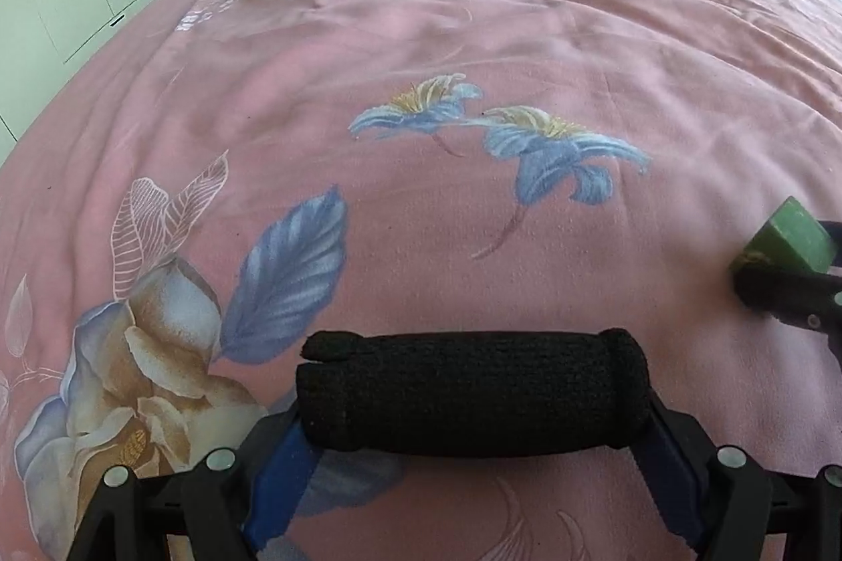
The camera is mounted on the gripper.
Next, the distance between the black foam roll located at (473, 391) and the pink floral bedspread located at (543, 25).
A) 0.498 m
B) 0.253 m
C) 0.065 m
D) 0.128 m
B)
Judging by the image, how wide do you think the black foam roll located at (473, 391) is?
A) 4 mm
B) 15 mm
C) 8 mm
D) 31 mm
D)
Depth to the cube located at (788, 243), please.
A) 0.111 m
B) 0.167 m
A)
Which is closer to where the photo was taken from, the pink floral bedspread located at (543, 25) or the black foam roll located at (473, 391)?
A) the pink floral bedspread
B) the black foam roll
B)
